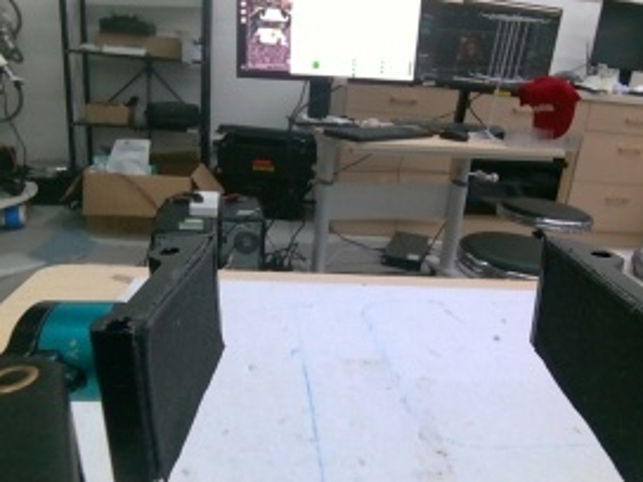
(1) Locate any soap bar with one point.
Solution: not in frame
